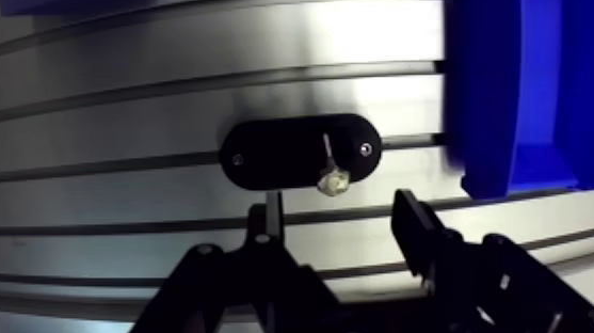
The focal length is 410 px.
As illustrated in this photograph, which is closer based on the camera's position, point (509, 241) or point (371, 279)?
point (509, 241)

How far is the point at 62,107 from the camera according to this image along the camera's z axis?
0.257 metres

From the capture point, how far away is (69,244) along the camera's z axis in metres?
0.289

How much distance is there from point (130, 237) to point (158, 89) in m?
0.115

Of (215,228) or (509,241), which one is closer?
(509,241)

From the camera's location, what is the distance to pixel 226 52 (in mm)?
246

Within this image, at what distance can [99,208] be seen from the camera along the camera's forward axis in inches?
10.98

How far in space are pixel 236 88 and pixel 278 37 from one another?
0.042m

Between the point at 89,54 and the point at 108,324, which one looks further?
the point at 108,324

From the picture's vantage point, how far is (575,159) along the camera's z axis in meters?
0.249

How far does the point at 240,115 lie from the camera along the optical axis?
261 mm

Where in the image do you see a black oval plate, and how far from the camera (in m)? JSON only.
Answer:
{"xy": [276, 155], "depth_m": 0.257}

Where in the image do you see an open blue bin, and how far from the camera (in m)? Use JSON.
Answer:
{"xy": [532, 77], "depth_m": 0.254}

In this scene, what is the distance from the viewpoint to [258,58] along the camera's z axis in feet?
0.814

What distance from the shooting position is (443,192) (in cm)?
28.4

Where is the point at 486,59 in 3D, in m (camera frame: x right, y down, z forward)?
(0.112, -0.062, 0.216)

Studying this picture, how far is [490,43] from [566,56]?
3.78 inches

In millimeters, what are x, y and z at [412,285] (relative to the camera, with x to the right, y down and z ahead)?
(94, 96, 313)

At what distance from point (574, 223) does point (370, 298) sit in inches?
7.71

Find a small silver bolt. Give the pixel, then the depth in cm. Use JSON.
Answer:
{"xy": [330, 169], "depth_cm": 22.2}
